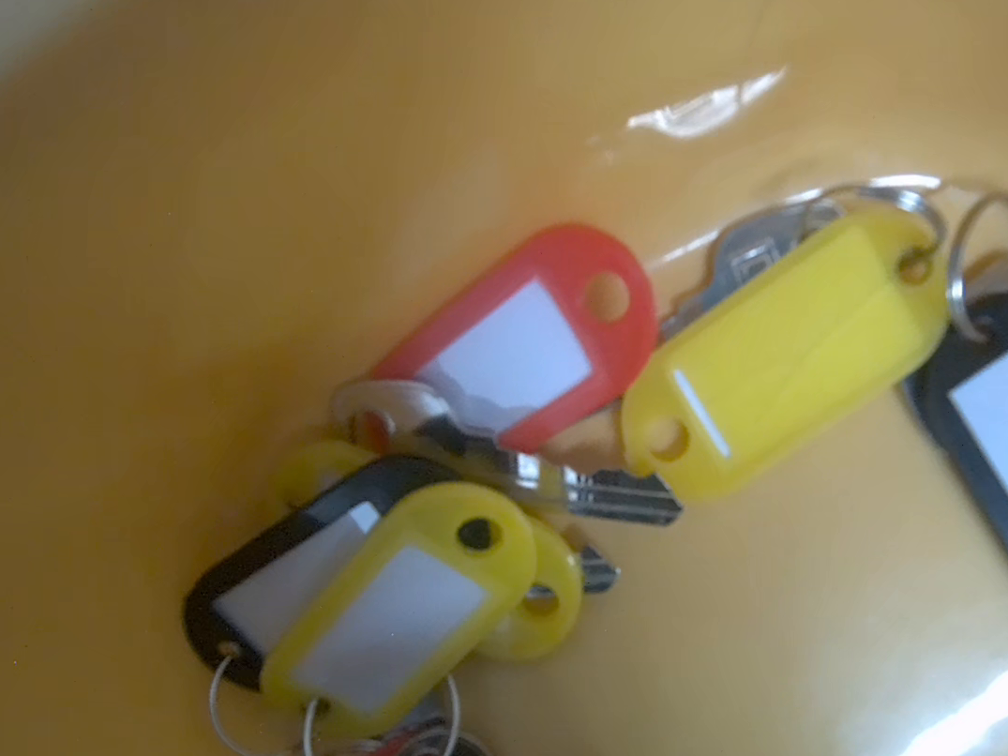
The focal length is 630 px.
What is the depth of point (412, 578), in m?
0.084
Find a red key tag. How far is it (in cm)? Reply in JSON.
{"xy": [538, 344], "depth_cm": 8.7}
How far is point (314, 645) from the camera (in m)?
0.086
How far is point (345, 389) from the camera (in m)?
0.089
